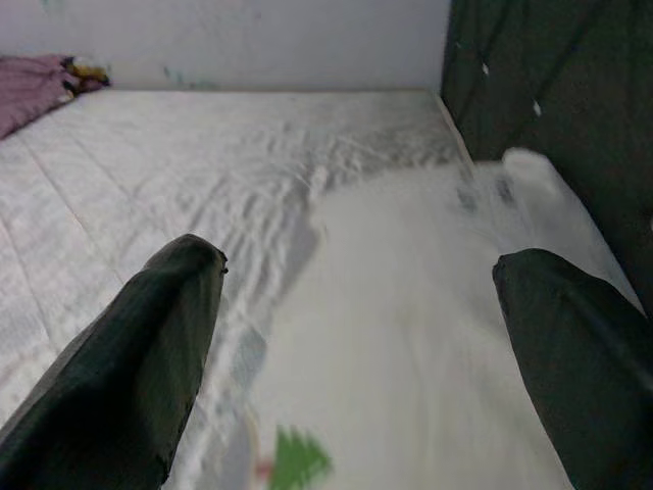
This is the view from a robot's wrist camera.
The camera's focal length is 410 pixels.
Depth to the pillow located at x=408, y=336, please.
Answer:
26.7 cm.
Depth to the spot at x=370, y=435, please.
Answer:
22.8 cm.
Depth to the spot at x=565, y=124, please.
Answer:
48.0 cm.
